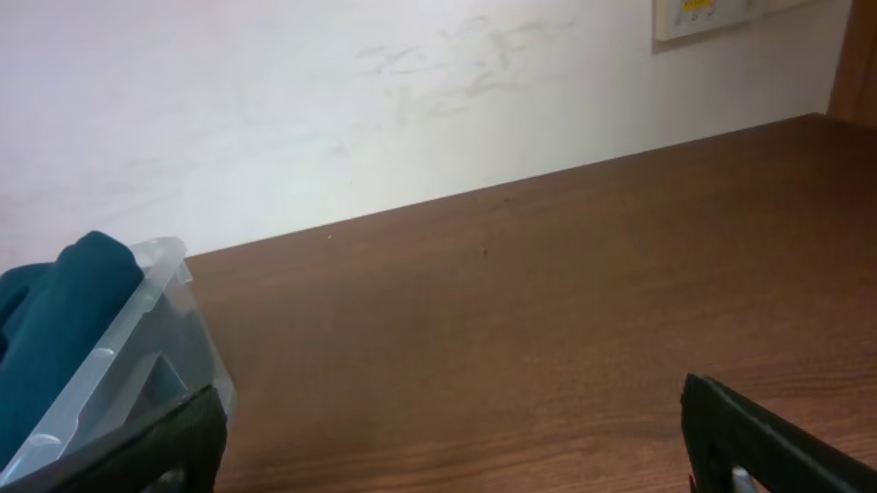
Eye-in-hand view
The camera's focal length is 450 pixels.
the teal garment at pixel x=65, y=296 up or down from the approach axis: down
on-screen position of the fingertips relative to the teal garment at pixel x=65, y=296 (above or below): below
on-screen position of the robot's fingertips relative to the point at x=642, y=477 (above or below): above
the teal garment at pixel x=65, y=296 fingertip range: 22.4 cm
